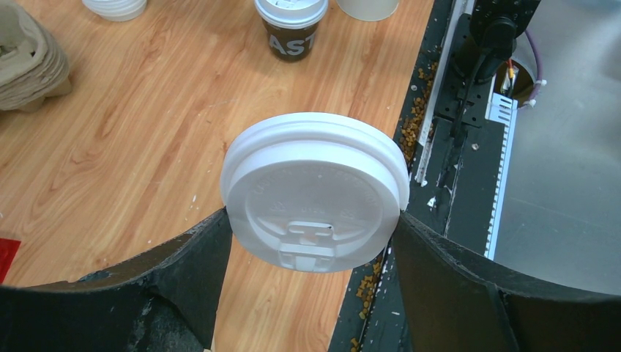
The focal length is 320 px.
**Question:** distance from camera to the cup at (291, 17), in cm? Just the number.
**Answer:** 36.6

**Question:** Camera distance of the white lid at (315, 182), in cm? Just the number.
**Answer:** 12.4

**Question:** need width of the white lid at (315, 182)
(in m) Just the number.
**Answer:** 0.079

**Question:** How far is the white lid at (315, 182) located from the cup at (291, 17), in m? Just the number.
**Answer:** 0.308

